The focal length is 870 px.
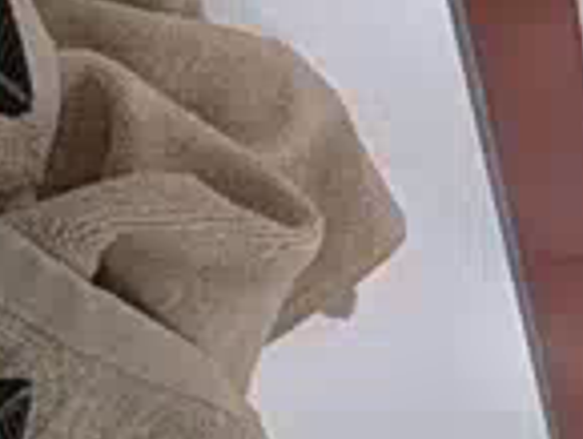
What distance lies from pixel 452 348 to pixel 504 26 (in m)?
2.133

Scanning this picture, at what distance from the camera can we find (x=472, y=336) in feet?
1.905

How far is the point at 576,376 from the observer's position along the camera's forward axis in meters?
3.221

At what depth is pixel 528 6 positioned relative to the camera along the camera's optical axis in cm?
266.4

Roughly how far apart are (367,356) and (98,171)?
10.01 inches

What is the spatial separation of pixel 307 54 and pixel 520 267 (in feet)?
7.951

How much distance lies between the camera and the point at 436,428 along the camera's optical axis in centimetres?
54.6

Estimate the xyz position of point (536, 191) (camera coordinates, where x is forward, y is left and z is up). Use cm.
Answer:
(280.1, -80.1, 9.1)

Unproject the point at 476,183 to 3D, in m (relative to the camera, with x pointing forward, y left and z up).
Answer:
(0.573, -0.123, 0.024)

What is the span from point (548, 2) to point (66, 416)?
111.50 inches

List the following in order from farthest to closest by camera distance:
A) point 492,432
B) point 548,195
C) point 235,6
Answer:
point 548,195 > point 492,432 > point 235,6

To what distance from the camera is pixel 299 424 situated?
43.2cm

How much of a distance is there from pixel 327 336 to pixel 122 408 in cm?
21.7

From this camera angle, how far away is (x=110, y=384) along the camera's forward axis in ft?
0.771

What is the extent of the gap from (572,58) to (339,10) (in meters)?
2.790

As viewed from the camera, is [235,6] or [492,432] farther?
[492,432]

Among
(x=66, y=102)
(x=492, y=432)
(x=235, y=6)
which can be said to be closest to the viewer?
(x=66, y=102)

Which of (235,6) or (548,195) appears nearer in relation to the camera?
(235,6)

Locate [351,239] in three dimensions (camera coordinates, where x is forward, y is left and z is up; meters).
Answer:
(0.393, -0.028, -0.009)

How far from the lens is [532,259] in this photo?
280.7cm

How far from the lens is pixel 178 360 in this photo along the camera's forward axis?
25.0 centimetres

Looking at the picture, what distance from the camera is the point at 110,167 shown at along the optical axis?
26.1cm
